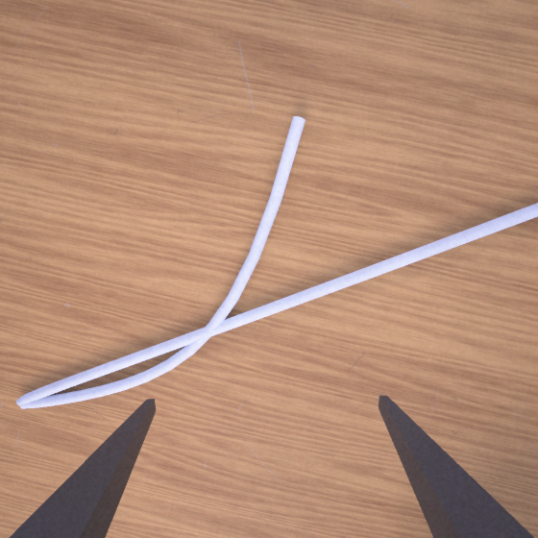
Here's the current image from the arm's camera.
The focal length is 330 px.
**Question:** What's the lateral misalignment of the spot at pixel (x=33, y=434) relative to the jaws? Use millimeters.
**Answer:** For the spot at pixel (x=33, y=434): 161 millimeters left.

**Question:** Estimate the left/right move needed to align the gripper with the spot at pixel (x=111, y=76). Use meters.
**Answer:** Close to 0.082 meters left.

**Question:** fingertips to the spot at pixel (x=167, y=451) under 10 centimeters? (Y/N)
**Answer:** N.

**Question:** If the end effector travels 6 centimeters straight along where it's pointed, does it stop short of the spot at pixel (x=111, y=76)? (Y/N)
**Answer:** Y.

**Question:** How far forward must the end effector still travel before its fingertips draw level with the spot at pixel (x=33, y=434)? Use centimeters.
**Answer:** The spot at pixel (x=33, y=434): 7.9 centimeters.

